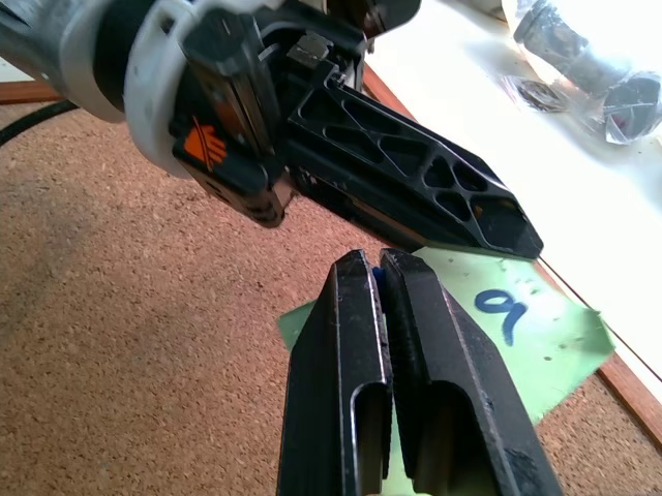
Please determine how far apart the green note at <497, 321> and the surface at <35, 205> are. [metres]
0.207m

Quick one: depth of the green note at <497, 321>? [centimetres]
10.0cm

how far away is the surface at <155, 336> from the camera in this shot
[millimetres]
167mm

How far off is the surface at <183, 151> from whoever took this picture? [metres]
0.107m

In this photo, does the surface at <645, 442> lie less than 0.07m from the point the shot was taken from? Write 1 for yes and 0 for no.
0

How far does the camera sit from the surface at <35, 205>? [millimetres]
192mm

